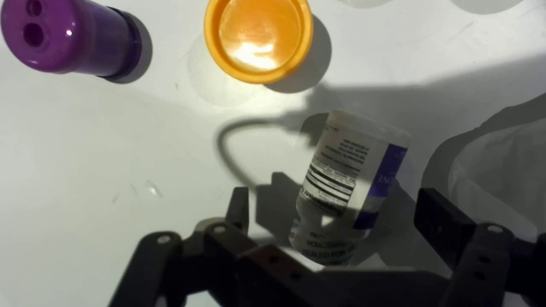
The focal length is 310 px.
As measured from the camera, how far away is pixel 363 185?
158 mm

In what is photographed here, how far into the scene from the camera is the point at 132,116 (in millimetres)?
221

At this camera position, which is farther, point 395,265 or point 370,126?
point 395,265

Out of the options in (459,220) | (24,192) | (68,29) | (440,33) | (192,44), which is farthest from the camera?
(24,192)

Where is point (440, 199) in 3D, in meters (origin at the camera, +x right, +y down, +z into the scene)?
(0.074, 0.020, 0.140)

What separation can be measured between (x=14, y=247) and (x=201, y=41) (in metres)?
0.23

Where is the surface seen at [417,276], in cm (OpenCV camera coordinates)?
(4.3, 3.6, 9.4)

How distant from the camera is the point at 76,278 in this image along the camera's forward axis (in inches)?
9.96

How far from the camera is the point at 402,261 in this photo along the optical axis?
0.21 metres

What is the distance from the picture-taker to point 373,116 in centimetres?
19.9

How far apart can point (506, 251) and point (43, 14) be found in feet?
0.71

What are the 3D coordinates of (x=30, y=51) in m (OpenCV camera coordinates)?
(-0.122, -0.052, 0.157)

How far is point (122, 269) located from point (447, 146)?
252mm

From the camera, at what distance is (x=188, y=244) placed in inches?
4.46

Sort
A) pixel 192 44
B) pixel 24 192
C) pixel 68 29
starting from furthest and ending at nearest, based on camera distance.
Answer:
pixel 24 192
pixel 192 44
pixel 68 29

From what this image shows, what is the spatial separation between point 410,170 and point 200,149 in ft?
0.46

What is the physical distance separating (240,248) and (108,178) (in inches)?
6.81

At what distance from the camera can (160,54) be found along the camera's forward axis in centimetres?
21.0

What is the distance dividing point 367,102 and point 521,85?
0.09 metres

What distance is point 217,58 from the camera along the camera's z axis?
0.15m

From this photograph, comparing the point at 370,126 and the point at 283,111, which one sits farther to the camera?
the point at 283,111

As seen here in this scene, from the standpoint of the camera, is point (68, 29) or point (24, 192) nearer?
point (68, 29)

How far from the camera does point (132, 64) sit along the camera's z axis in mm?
206
